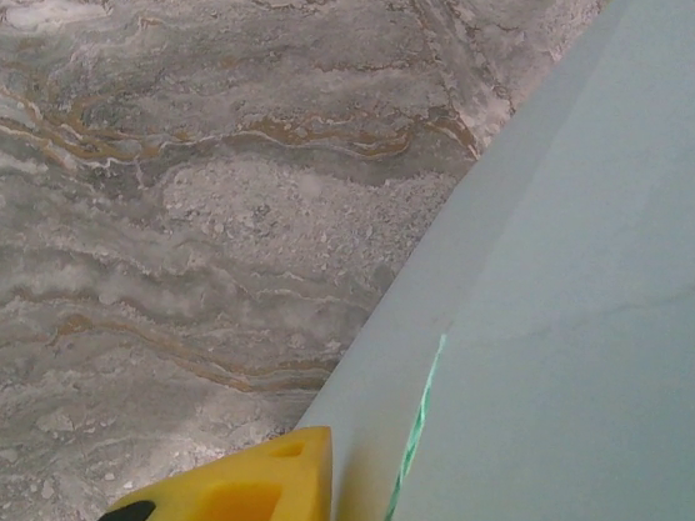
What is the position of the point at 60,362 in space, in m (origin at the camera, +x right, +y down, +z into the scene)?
(-0.102, 0.036, 0.173)

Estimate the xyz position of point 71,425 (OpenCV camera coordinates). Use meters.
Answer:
(-0.095, 0.057, 0.168)

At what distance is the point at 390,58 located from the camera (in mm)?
275

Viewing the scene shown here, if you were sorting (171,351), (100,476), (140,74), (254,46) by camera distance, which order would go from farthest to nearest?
(254,46) → (140,74) → (171,351) → (100,476)

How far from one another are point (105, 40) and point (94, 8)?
0.02 m

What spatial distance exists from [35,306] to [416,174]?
17.7 cm

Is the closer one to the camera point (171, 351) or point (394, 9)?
point (171, 351)

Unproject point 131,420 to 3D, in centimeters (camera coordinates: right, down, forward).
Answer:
(-7.7, 5.7, 17.4)

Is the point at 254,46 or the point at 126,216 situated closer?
the point at 126,216

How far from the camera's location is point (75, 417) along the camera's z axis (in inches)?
6.65

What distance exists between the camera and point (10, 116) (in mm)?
199

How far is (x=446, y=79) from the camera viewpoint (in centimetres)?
28.3

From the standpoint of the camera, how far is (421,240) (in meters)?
0.23

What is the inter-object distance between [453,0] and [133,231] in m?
0.24

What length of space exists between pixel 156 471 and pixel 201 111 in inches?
6.01

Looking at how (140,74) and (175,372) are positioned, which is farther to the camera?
(140,74)

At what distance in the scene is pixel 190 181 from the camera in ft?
0.70

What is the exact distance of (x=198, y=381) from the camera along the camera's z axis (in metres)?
0.18

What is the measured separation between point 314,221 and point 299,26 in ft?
0.37

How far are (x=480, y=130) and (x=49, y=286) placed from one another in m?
0.23

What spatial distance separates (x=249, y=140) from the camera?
0.23 meters

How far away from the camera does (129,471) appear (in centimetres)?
16.8

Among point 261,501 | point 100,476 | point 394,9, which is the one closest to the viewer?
point 261,501
